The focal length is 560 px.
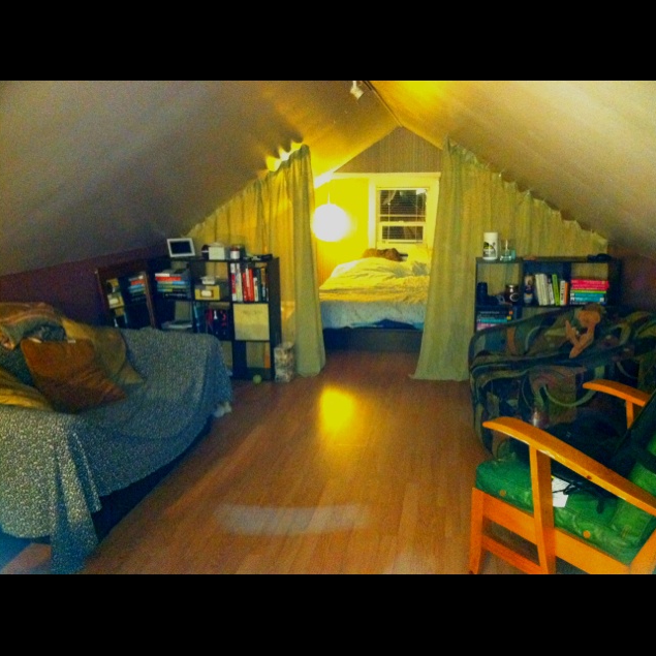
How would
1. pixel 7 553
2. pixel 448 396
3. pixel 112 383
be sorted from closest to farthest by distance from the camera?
1. pixel 7 553
2. pixel 112 383
3. pixel 448 396

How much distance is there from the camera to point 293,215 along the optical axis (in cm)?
475

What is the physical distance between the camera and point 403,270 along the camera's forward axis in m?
6.37

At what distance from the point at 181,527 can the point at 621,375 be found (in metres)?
2.43

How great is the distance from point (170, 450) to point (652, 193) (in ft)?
8.49

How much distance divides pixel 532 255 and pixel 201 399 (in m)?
2.91

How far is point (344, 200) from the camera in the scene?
7291 millimetres

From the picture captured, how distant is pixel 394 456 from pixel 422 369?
1.51 meters

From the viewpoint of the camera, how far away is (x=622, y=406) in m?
2.91

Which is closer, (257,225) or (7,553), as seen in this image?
(7,553)

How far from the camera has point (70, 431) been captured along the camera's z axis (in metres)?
2.19

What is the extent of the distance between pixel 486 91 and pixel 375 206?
16.2 feet

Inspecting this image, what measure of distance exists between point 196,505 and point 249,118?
232cm

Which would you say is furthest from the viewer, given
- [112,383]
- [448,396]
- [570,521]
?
[448,396]

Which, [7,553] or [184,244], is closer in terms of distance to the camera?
[7,553]

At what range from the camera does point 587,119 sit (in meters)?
1.96

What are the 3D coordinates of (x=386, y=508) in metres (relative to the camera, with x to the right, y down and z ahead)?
(0.30, 0.91, 2.78)

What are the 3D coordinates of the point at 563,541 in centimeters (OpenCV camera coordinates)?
(84, 76, 198)

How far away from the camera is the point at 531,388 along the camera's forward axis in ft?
10.0

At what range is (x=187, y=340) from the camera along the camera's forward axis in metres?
3.47

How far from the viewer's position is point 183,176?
150 inches

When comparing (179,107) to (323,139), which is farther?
(323,139)

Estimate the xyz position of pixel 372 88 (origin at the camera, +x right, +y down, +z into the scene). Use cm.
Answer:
(34, -181, 419)
